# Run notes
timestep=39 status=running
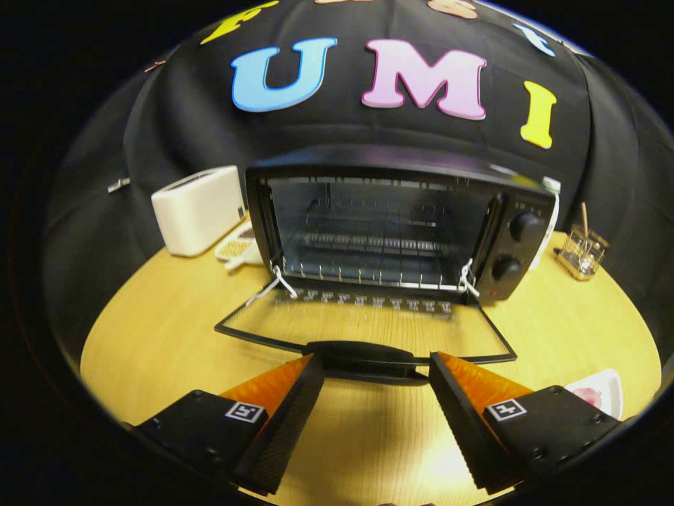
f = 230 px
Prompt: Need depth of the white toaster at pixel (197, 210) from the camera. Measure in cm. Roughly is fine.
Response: The estimated depth of the white toaster at pixel (197, 210) from the camera is 38 cm.

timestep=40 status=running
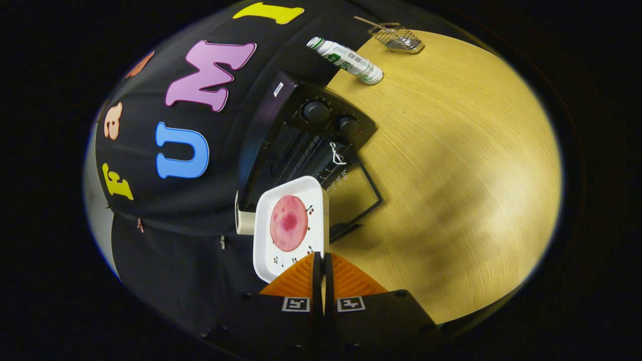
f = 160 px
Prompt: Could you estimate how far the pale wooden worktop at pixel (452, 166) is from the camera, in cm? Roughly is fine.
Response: The camera depth at the pale wooden worktop at pixel (452, 166) is 19 cm.

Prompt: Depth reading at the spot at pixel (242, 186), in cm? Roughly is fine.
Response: Relative to the camera, the spot at pixel (242, 186) sits at a depth of 33 cm.

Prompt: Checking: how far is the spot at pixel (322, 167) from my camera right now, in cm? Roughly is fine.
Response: The spot at pixel (322, 167) appears at a camera distance of 35 cm.

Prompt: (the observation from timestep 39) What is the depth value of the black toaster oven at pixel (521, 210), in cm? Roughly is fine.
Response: Seen from the camera, the black toaster oven at pixel (521, 210) lies at a depth of 17 cm.

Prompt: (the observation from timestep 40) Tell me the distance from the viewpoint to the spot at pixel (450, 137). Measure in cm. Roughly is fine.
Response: The distance from the camera to the spot at pixel (450, 137) is 19 cm.

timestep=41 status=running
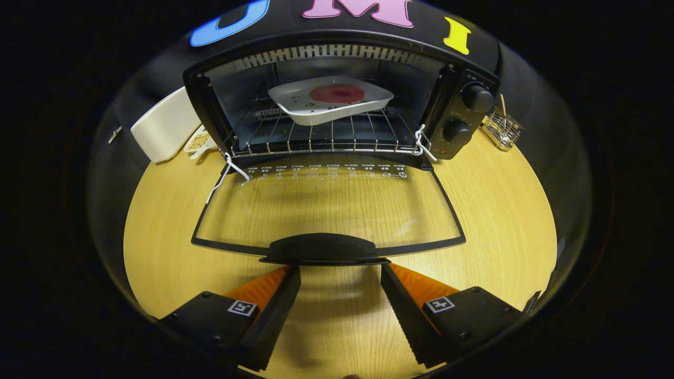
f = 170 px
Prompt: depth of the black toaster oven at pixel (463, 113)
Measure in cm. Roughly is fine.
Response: The depth of the black toaster oven at pixel (463, 113) is 14 cm.

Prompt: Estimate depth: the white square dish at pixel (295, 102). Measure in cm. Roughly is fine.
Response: The white square dish at pixel (295, 102) appears at a camera distance of 18 cm.

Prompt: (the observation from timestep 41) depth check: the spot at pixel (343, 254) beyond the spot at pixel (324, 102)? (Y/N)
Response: N

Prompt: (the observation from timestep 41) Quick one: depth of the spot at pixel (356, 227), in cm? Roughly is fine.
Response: The range from the camera to the spot at pixel (356, 227) is 19 cm.

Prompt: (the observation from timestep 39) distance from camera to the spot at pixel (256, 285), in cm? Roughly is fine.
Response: Along the camera's viewing axis, the spot at pixel (256, 285) is 35 cm out.

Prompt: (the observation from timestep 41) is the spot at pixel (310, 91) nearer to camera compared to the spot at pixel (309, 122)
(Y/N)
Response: N

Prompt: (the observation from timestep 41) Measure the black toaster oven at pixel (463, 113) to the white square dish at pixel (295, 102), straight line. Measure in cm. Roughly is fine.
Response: The 3D distance between the black toaster oven at pixel (463, 113) and the white square dish at pixel (295, 102) comes to 20 cm.

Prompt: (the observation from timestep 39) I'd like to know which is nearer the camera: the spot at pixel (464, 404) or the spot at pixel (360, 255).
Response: Of the two, the spot at pixel (464, 404) and the spot at pixel (360, 255), the one nearest the camera is the spot at pixel (464, 404).

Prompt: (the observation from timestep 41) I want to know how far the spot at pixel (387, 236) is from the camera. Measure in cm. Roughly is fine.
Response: Along the camera's viewing axis, the spot at pixel (387, 236) is 18 cm out.

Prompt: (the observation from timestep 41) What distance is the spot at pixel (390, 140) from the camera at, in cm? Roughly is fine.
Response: The spot at pixel (390, 140) sits 19 cm from the camera.

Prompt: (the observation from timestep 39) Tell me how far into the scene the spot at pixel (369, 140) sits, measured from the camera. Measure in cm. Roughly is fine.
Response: Along the camera's viewing axis, the spot at pixel (369, 140) is 54 cm out.

